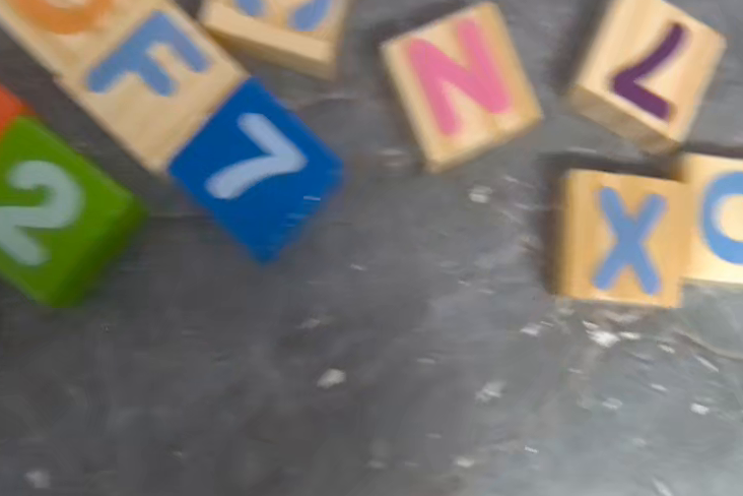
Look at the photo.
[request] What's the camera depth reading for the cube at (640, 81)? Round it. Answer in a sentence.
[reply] The image puts the cube at (640, 81) at a depth of 7 inches.
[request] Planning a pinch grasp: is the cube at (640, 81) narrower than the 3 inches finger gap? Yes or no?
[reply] Yes
